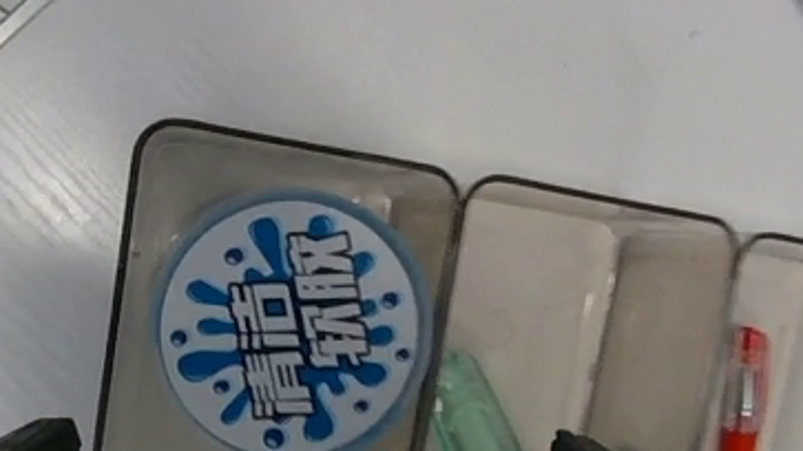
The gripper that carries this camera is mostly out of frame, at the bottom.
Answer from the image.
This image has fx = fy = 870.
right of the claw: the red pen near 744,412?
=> Yes
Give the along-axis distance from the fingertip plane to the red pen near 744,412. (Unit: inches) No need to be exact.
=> Approx. 4 in
